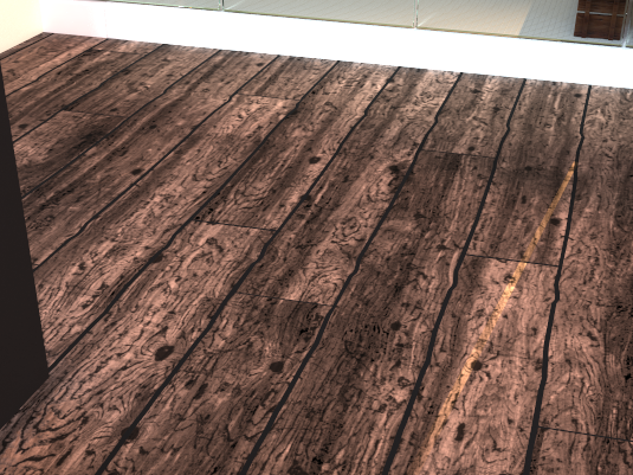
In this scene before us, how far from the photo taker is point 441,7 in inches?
136

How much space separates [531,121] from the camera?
10.1ft

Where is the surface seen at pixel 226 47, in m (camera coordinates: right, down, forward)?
(-0.31, -0.66, 3.70)

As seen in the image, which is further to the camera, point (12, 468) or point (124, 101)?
point (124, 101)

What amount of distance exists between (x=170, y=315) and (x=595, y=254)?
0.94 metres

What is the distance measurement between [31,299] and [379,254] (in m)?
0.81

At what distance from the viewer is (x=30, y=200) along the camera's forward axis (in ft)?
8.31

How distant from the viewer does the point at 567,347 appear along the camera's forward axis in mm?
1956

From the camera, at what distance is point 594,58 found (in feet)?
11.0

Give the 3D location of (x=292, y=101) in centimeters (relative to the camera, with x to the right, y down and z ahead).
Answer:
(-7, -42, 321)

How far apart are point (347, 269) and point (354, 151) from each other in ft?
2.25

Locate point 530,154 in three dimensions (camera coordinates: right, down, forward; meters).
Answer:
(0.58, -0.23, 2.83)

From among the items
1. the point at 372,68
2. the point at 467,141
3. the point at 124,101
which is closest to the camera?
the point at 467,141

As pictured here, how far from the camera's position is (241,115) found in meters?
3.09

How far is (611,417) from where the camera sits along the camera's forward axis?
1761mm

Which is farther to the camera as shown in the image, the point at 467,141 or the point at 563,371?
the point at 467,141

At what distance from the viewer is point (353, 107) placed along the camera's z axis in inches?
125

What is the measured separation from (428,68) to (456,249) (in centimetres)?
136

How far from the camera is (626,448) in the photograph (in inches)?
66.5

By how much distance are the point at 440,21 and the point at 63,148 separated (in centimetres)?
135

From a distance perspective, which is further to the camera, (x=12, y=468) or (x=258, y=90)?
(x=258, y=90)

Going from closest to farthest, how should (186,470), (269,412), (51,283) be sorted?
1. (186,470)
2. (269,412)
3. (51,283)

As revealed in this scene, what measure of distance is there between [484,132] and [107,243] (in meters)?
1.19
